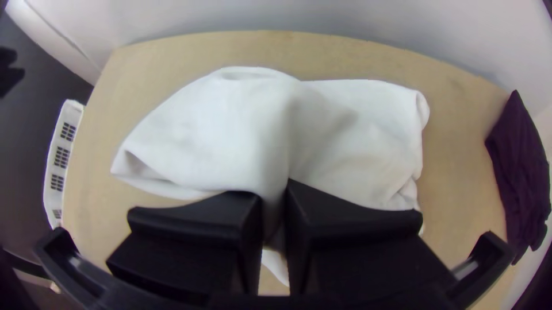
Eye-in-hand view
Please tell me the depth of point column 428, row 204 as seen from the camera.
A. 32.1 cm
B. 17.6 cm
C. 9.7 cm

B

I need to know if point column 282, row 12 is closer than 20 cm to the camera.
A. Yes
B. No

B

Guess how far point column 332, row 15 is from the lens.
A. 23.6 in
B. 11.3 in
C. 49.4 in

B

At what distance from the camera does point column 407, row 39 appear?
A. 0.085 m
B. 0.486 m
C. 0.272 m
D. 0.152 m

C

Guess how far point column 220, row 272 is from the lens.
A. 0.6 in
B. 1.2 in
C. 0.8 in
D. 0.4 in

B

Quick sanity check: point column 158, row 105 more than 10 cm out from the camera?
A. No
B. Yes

B

